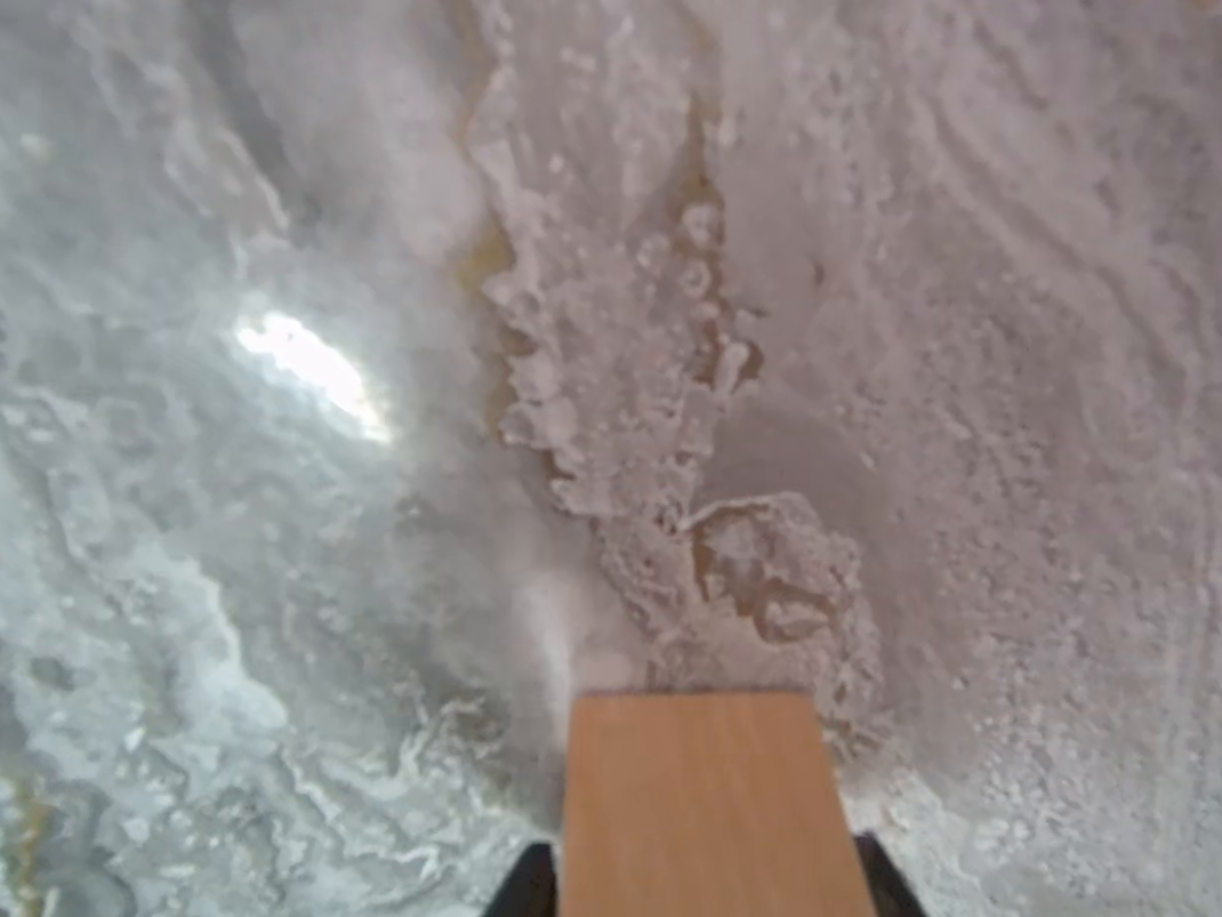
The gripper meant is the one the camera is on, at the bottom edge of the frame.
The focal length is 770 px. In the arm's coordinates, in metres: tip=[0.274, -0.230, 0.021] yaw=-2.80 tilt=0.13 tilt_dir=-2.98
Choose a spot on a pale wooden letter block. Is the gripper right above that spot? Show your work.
Pale wooden letter block: at (704, 812)
Spot straight below the gripper: (705, 877)
Offset right in the picture: about 0.000 m
Offset up in the picture: about 0.018 m
Picture right, in the arm's axes = (cos(yaw), sin(yaw)) = (cos(-2.80), sin(-2.80)) = (-0.942, -0.335)
Picture up, in the arm's axes = (-sin(yaw), cos(yaw)) = (0.335, -0.942)
Move = offset right * picture right + offset up * picture up = 0.000 * (-0.942, -0.335) + 0.018 * (0.335, -0.942) = (0.006, -0.017) m
New position = tip + move = (0.274, -0.230) + (0.006, -0.017) = (0.280, -0.247) m
Length of the move = sqrt(0.006^2 + (-0.017)^2) = 0.018 m
Lined up (within 0.02 m)? 0.018 < 0.02, so yes
